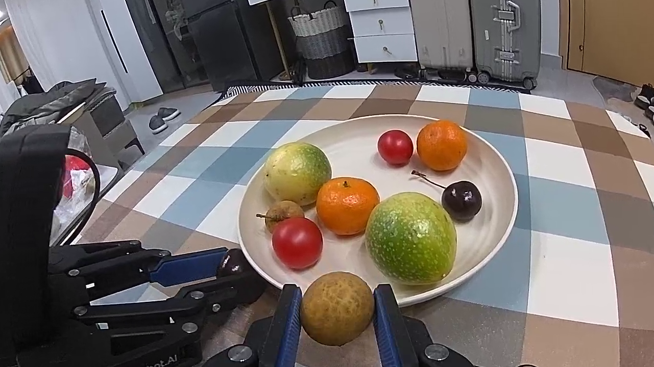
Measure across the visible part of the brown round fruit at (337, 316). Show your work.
Physical size ≈ 3.0 cm
Edges: (337, 271), (337, 346)
Apparent size = 346 - 271 = 75 px
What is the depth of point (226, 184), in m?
0.34
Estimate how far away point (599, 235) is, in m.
0.18
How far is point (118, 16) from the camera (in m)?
2.59
